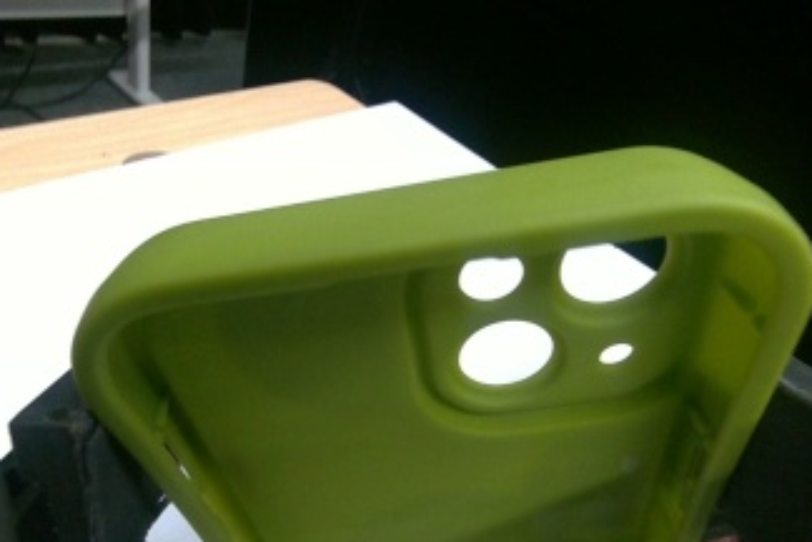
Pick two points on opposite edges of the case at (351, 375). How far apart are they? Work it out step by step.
Physical span: about 8.1 cm
Edge pixels: (76, 375), (780, 375)
Apparent span = 780 - 76 = 704 px
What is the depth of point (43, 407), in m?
0.067
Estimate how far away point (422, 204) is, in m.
0.059
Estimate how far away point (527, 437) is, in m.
0.082
